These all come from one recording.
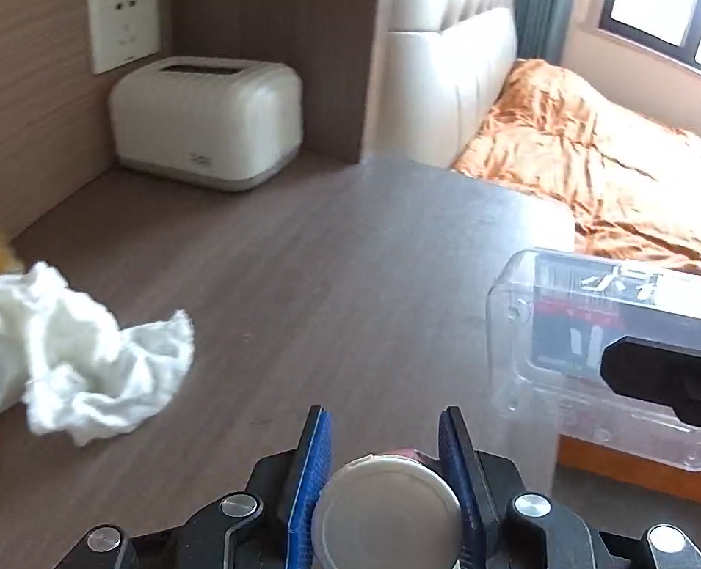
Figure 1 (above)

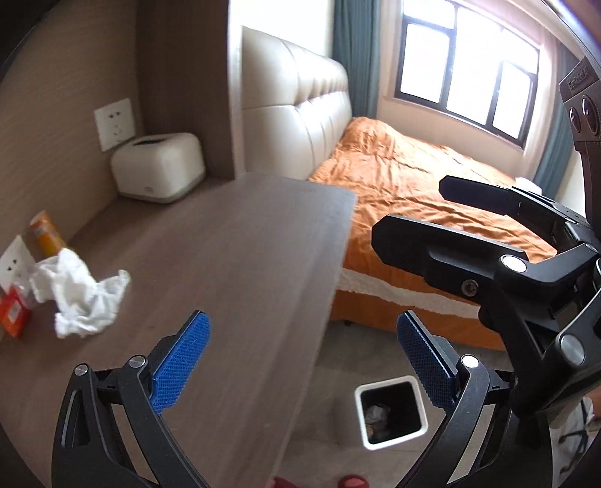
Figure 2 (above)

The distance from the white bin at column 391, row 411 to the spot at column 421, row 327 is 869 millimetres.
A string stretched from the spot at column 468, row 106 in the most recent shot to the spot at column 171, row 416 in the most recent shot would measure 2836 millimetres.
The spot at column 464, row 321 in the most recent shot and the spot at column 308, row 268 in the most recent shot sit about 829 millimetres from each other.
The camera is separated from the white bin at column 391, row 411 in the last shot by 674 millimetres.
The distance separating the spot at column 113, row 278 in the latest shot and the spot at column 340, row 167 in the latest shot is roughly 1049 millimetres.
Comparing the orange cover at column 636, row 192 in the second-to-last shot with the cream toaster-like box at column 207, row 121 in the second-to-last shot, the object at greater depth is the orange cover.
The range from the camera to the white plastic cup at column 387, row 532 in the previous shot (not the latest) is 76 millimetres.
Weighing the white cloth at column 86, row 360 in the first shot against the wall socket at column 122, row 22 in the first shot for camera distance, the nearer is the white cloth.
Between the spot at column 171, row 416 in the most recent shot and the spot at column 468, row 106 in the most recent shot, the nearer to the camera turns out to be the spot at column 171, row 416 in the most recent shot.
